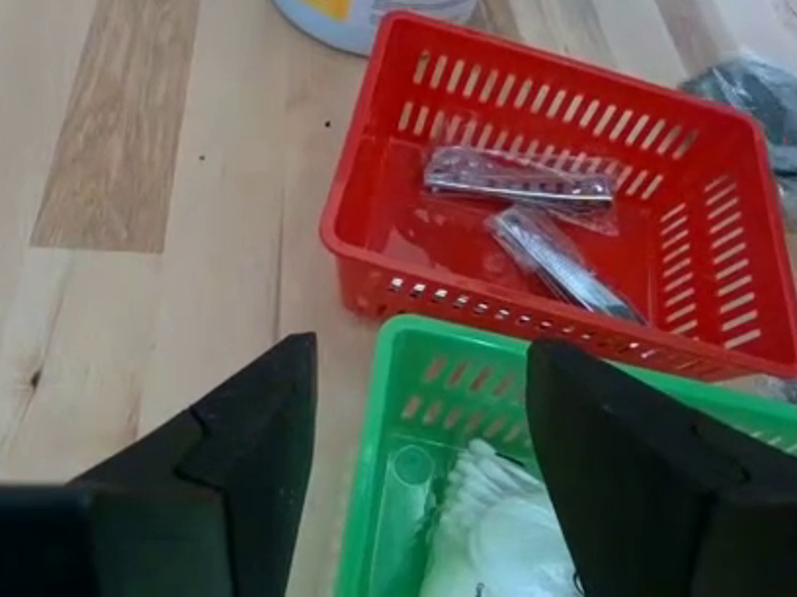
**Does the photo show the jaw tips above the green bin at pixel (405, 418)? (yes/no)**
Yes.

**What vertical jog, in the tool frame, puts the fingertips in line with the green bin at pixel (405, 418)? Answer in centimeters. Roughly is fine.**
Down by 7cm.

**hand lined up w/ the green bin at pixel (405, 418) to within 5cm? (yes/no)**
No.

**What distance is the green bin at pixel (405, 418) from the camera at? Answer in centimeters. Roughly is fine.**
About 21cm.

